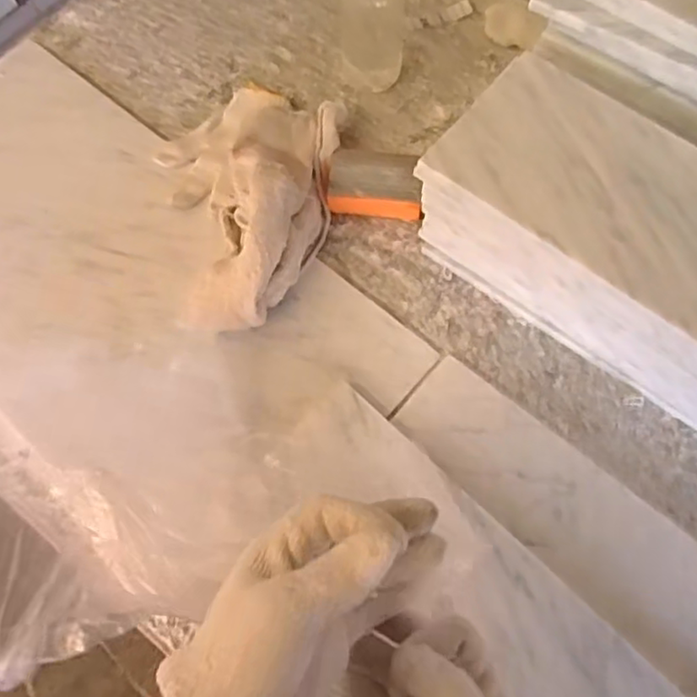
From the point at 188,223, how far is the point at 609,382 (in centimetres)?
43.5

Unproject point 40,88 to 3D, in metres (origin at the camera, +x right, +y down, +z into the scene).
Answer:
(-0.345, -0.292, 0.734)

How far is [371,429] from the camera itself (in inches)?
21.94

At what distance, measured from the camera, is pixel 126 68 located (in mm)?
755

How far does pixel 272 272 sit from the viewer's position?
1.895 ft

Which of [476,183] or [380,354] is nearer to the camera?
[476,183]

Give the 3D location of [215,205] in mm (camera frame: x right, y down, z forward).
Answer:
(-134, -144, 661)

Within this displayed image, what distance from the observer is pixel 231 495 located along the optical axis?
0.525 m

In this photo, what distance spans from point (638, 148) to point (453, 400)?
25.4cm

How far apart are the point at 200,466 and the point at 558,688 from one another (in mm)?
322

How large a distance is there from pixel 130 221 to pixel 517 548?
479mm

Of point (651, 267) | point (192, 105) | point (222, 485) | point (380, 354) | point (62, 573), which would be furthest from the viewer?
point (192, 105)

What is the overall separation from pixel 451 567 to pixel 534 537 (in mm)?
82

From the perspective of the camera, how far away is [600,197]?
504 mm

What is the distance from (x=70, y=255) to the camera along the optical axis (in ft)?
2.126

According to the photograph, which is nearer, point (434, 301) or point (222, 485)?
point (222, 485)

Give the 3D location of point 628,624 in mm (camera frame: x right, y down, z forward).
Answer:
(223, 219, 521)

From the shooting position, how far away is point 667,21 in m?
0.497

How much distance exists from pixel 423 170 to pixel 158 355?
11.02 inches

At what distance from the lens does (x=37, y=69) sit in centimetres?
74.8

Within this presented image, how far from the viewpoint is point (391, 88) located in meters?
0.738

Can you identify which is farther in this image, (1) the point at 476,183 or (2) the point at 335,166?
(2) the point at 335,166

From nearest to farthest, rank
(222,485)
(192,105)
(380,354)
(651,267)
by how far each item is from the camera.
(651,267) → (222,485) → (380,354) → (192,105)
